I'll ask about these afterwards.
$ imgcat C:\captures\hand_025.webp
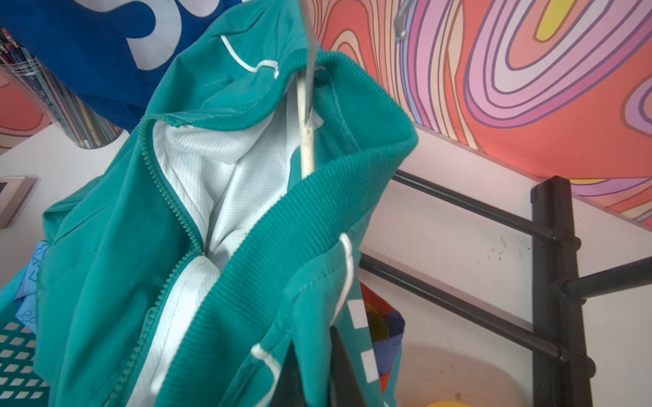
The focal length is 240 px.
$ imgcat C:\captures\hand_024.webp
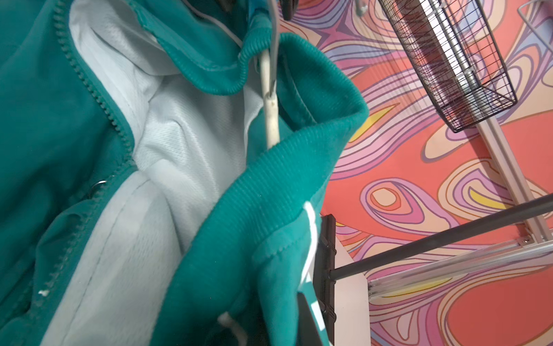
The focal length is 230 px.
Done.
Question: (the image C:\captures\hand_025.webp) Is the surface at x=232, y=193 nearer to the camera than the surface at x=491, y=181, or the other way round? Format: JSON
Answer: {"estimate": "surface at x=232, y=193"}

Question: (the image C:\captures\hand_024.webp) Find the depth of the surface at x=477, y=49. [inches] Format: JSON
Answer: {"estimate_in": 19.3}

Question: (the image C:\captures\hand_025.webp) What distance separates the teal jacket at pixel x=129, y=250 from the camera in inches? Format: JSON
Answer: {"estimate_in": 5.6}

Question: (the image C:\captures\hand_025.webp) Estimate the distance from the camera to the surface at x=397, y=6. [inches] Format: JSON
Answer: {"estimate_in": 17.1}

